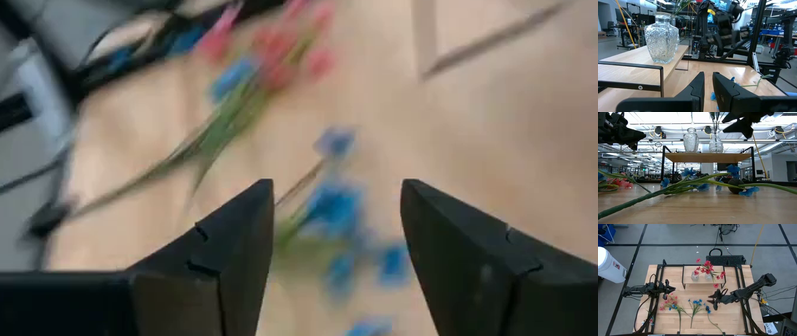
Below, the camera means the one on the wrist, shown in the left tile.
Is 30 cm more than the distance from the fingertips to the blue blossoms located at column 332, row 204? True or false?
True.

